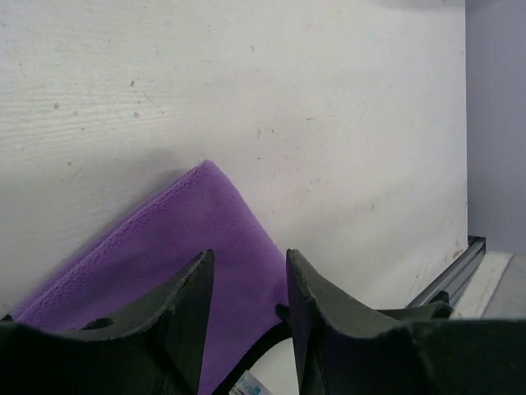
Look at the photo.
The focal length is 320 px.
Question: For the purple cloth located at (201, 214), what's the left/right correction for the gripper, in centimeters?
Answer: Left: 3.3 cm.

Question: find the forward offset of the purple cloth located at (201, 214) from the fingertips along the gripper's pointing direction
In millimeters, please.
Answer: 47 mm.

